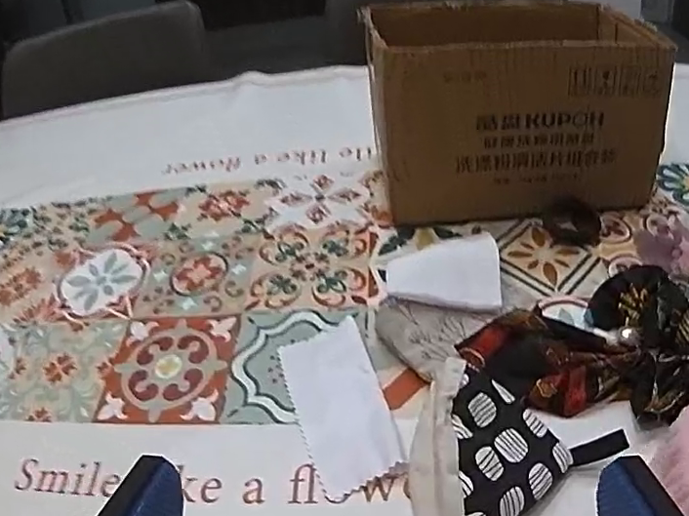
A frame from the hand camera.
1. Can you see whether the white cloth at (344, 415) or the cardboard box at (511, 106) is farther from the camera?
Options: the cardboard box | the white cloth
the cardboard box
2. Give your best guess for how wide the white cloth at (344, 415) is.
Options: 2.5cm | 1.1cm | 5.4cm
5.4cm
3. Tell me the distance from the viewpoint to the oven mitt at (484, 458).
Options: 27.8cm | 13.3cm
27.8cm
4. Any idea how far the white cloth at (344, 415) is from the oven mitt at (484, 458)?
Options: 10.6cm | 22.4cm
10.6cm
